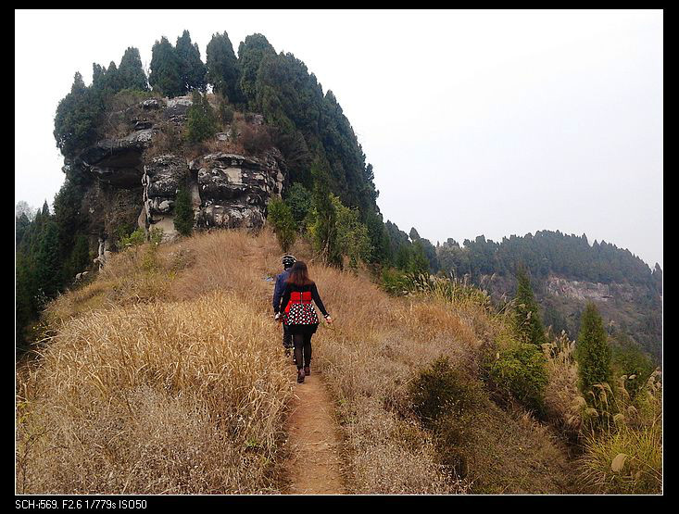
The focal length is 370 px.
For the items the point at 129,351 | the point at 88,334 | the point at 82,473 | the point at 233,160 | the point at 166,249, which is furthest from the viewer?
the point at 233,160

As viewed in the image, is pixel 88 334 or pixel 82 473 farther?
pixel 88 334

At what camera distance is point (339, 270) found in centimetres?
1037

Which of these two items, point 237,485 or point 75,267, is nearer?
point 237,485

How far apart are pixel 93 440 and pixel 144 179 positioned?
18700mm

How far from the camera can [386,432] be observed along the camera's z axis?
3.12 m

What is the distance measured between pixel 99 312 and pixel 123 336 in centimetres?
174

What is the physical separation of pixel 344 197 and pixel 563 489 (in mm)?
22128

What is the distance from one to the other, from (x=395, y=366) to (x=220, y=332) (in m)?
2.02

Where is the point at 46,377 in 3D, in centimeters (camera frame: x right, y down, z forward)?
(-263, 108, 336)

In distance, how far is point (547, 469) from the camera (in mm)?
3787

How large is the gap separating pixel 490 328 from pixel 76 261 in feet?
69.6

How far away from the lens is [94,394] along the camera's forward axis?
2.99 metres

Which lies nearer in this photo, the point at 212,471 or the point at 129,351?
the point at 212,471

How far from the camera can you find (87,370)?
3.16m

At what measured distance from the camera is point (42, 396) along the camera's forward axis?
315 centimetres

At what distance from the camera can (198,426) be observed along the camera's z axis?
259 centimetres

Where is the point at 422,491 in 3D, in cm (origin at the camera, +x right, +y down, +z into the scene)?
(56, 157, 251)

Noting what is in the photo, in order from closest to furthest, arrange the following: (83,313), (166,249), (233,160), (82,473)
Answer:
(82,473) < (83,313) < (166,249) < (233,160)

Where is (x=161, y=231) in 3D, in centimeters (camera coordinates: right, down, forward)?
(-697, -102, 1469)

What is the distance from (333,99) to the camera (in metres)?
30.0

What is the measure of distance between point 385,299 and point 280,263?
3808 mm

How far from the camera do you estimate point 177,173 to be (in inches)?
699
